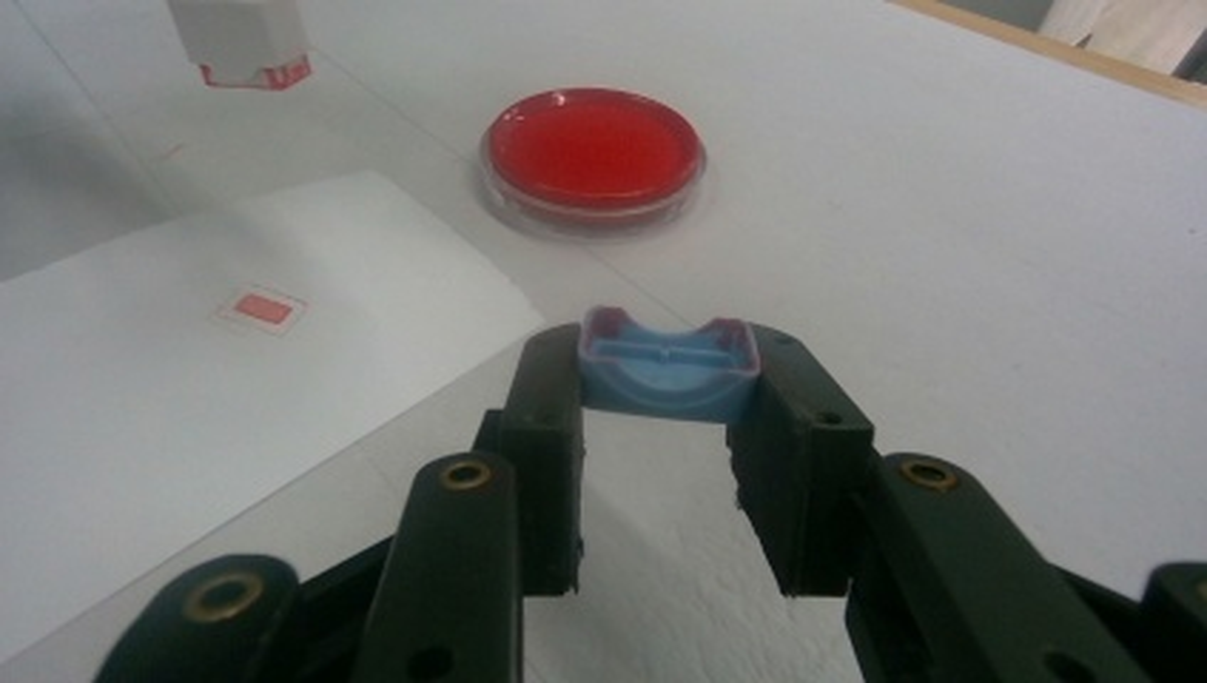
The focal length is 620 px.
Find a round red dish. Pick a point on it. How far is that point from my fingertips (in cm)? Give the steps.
Where the fingertips would meet: at (651, 388), depth ~ 11.2 cm
Round red dish: at (593, 152), depth ~ 21.7 cm
Forward = object depth - fingertip depth = 21.7 - 11.2 = 10.5 cm
Right of the fingertips ~ -1.2 cm
Down from the fingertips ~ -7.5 cm
Straight-line distance = sqrt(forward**2 + right**2 + down**2) = sqrt(10.5**2 + (-1.2)**2 + (-7.5)**2) = 13.0 cm
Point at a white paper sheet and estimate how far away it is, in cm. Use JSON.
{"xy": [220, 345], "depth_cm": 16.3}
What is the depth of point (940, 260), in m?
0.207
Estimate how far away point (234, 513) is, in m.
0.134
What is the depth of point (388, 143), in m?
0.238
